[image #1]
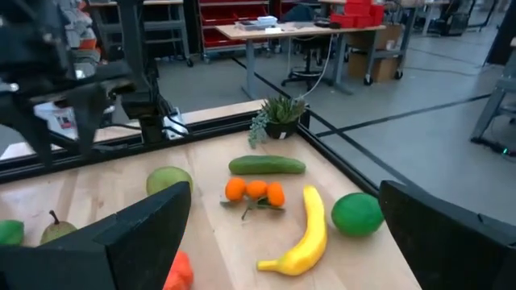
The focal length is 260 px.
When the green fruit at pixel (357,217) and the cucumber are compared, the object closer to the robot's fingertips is the green fruit.
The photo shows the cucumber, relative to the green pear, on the right.
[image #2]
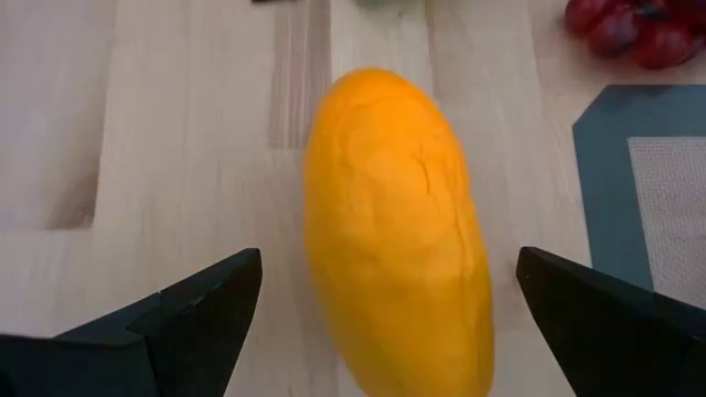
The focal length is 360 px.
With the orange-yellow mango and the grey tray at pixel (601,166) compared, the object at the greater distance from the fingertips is the grey tray.
